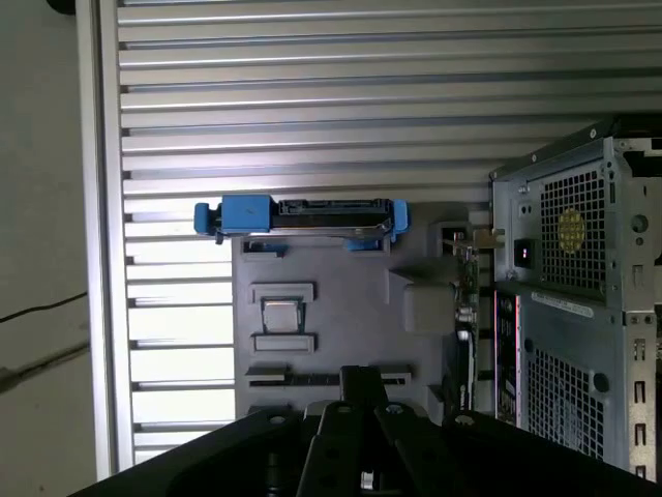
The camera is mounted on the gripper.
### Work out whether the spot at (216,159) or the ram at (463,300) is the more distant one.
That would be the spot at (216,159).

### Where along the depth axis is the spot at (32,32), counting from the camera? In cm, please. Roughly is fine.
Looks like 118 centimetres.

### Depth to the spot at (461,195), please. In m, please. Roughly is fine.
It's about 0.38 metres away.

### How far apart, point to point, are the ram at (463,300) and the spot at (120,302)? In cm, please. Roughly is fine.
Around 31 centimetres.

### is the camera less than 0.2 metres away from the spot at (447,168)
no

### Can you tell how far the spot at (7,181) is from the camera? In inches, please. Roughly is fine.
Around 46 inches.

